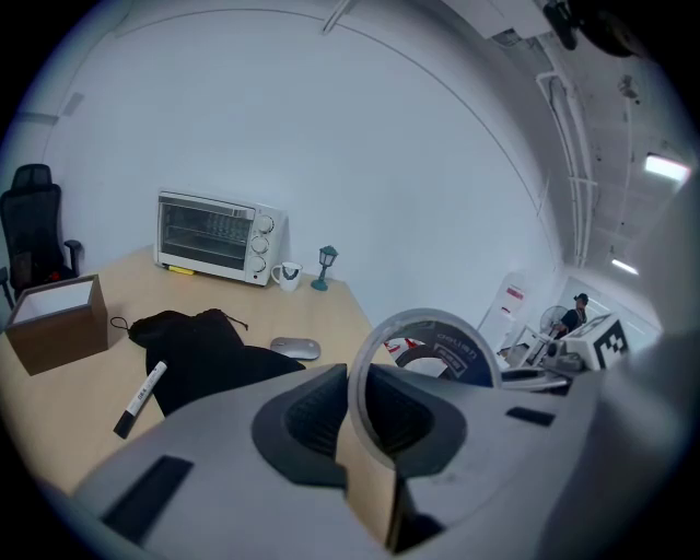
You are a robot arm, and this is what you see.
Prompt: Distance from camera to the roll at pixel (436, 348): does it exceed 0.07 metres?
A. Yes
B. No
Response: A.

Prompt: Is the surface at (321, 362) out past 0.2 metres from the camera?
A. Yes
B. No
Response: A.

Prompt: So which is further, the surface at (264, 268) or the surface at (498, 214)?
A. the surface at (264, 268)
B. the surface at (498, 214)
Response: B.

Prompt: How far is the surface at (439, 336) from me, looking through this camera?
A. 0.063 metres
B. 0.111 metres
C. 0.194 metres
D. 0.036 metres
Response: B.

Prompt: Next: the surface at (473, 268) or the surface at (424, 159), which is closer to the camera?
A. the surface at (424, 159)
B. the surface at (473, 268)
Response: A.

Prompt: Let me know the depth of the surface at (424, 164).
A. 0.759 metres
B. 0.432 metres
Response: A.

